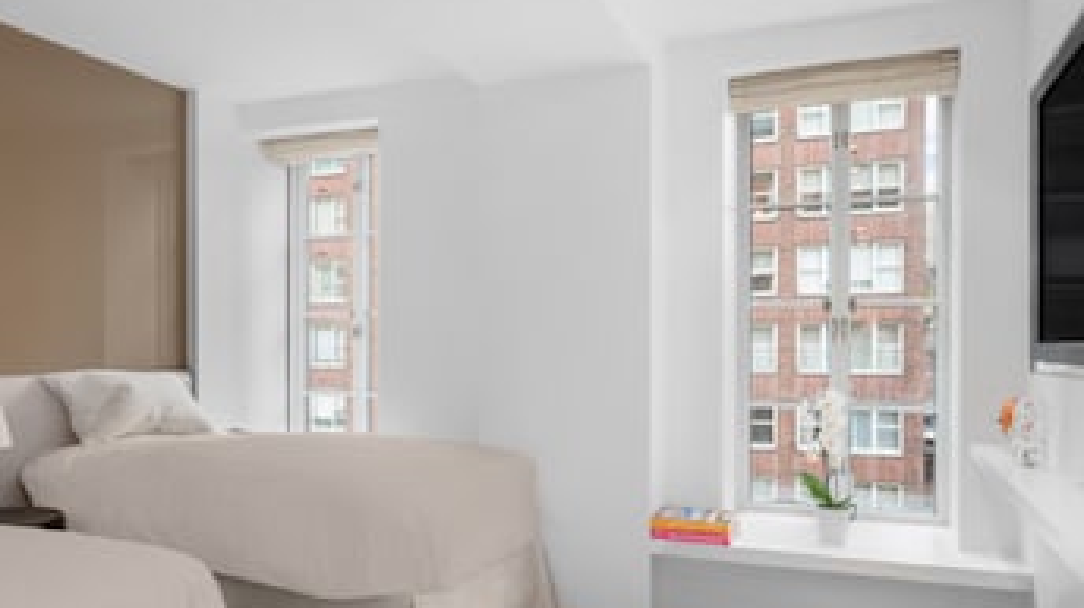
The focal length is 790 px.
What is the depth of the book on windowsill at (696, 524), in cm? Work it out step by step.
Edges: (649, 522), (732, 531)
Real size ≈ 34.2 cm
Size in pixels = √((732 - 649)² + (531 - 522)²) = 83 px
Distance = focal length × real size / size in pixels = 790 × 34.2 / 83 = 325.5 cm
